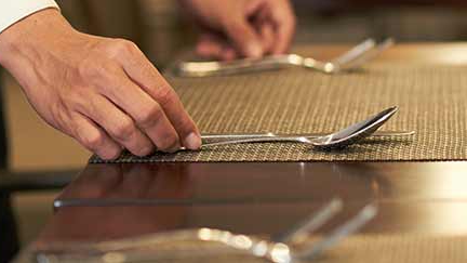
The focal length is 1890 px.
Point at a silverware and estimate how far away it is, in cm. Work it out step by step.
Pixel: (282, 62)
Endpoints: (165, 73), (392, 42)
Apparent size = sqrt((392 - 165)^2 + (73 - 42)^2) = 229 px
Physical size ≈ 20.1 cm
Depth = focal length * physical size / apparent size = 1890 * 20.1 / 229 = 165.9 cm
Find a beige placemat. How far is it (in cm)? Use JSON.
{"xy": [347, 103], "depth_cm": 150.5}
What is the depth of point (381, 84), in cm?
156.7
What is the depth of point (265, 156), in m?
1.362
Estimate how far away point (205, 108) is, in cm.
150.1
